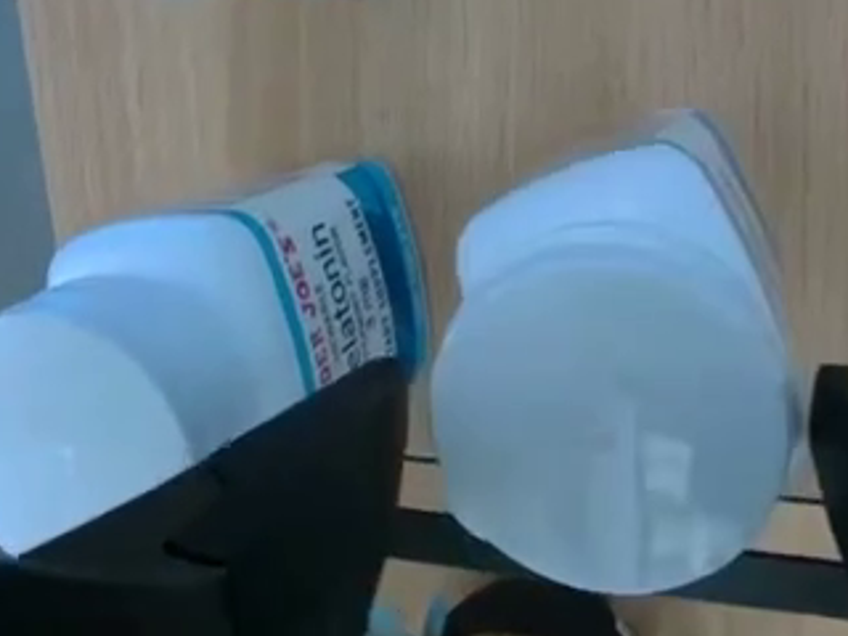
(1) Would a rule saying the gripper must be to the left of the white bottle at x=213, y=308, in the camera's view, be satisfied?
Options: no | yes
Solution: no
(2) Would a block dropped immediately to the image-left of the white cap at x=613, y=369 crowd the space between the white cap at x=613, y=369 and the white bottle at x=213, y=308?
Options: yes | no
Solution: yes
